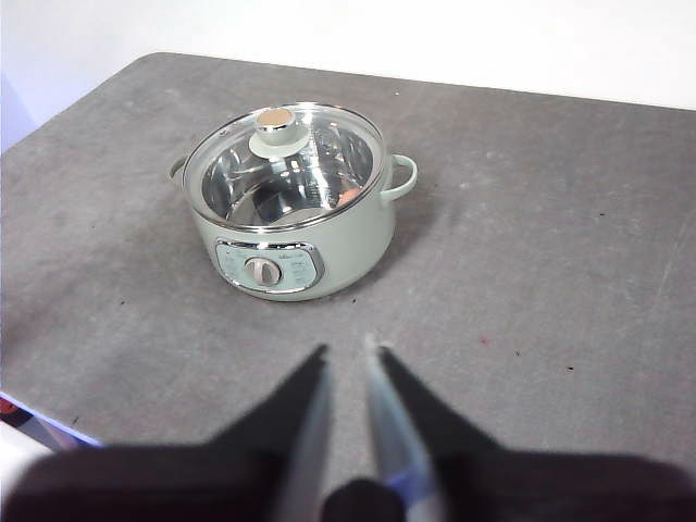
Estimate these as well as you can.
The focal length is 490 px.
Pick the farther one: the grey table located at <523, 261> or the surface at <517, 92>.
the surface at <517, 92>
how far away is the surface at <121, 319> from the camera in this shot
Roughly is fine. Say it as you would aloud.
six hundred fourteen millimetres
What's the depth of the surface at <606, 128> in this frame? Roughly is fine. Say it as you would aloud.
seven hundred sixty-seven millimetres
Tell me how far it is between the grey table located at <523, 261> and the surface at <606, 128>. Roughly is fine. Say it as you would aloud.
three hundred seventeen millimetres
